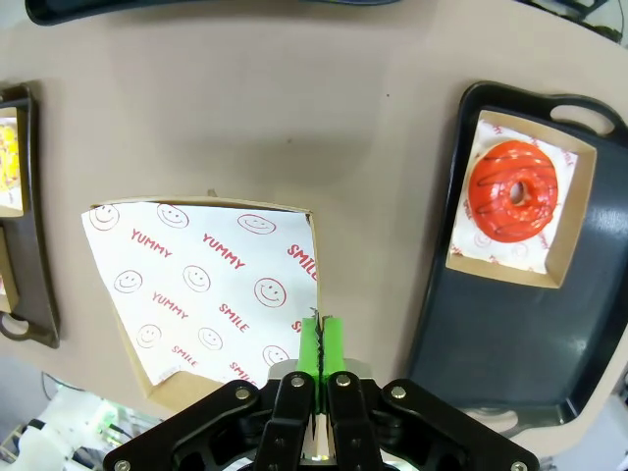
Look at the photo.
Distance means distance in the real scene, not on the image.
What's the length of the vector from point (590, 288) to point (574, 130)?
~187mm
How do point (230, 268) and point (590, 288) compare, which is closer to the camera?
Point (230, 268)
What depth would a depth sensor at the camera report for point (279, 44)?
~299mm
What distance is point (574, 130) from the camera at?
~282mm
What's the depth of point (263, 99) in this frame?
~317mm
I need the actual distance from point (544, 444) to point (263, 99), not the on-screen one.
~630mm
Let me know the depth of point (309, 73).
~305mm
